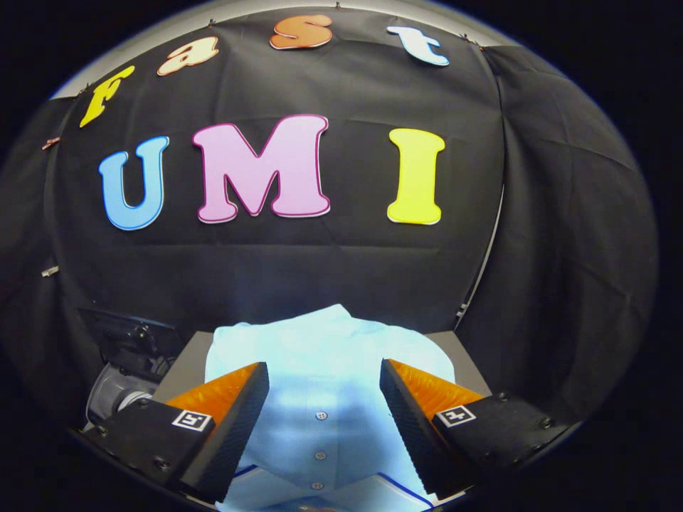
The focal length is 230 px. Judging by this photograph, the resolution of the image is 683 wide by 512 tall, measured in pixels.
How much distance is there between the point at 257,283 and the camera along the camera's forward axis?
61.9 centimetres

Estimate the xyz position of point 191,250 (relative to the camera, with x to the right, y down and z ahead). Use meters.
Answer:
(-0.425, -0.022, 0.564)

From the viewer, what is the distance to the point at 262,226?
0.57 m

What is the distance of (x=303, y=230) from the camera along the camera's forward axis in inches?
23.10

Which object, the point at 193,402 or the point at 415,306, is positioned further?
the point at 415,306

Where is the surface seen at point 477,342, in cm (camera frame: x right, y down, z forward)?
(51.0, 35.5, 69.9)

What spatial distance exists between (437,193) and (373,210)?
189mm

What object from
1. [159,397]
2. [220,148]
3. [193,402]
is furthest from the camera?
[220,148]

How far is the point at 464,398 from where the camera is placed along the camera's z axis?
0.08 metres

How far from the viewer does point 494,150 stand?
1.768 ft

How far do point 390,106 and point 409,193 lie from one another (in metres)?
0.28

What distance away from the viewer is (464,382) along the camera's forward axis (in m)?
0.20

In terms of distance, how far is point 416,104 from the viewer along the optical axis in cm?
48.3

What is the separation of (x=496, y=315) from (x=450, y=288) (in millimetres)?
208

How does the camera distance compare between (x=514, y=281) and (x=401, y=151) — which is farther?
(x=514, y=281)

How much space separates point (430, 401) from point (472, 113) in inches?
31.31

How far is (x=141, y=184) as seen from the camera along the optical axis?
0.47m
